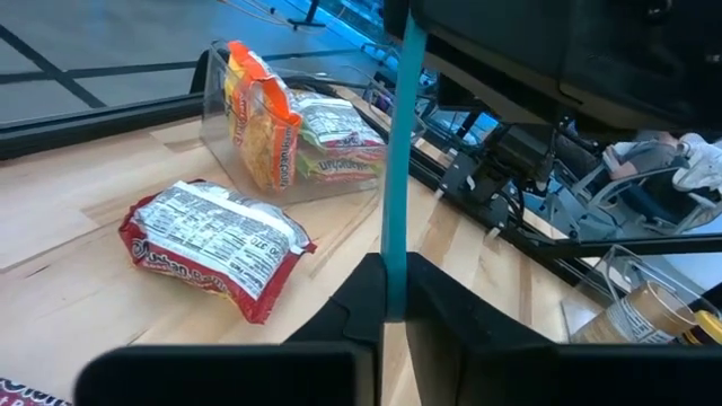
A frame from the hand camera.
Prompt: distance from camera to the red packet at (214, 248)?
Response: 0.253 m

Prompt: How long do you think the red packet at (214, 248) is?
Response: 0.132 m

